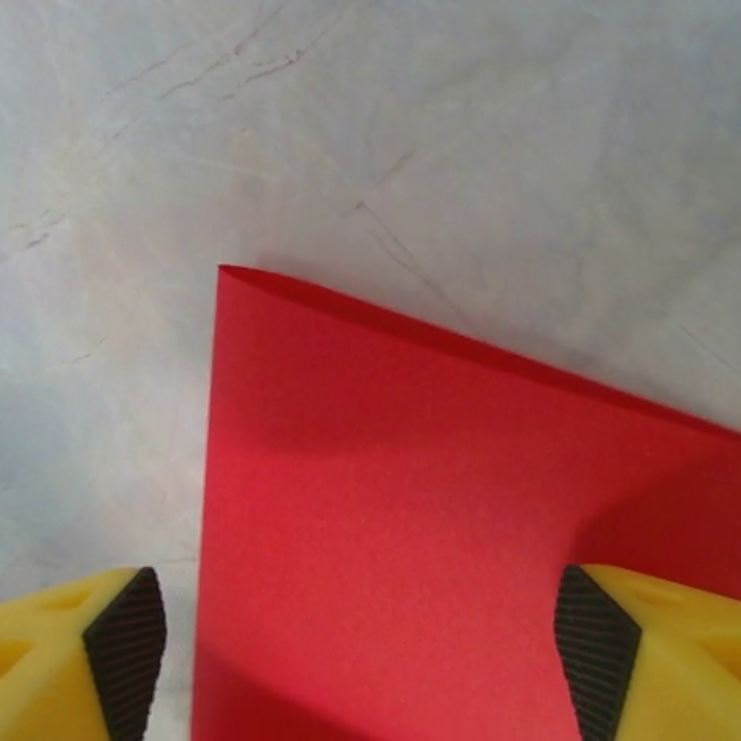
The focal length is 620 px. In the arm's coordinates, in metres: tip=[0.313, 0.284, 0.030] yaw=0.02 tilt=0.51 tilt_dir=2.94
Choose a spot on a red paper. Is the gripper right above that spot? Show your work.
Red paper: at (410, 478)
Going straight down, the gripper lands at: (412, 527)
Error right in the image ≈ -0.001 m
Error up in the image ≈ 0.010 m
Image right, in the arm's axes = (cos(yaw), sin(yaw)) = (cos(0.02), sin(0.02)) = (1.000, 0.020)
Image up, in the arm's axes = (-sin(yaw), cos(yaw)) = (-0.020, 1.000)
Move = error right * image right + error up * image up = -0.001 * (1.000, 0.020) + 0.010 * (-0.020, 1.000) = (-0.001, 0.010) m
New position = tip + move = (0.313, 0.284) + (-0.001, 0.010) = (0.312, 0.294) m
Distance to move = sqrt((-0.001)^2 + 0.010^2) = 0.010 m
Lined up (within 0.02 m)? 0.010 < 0.02, so yes
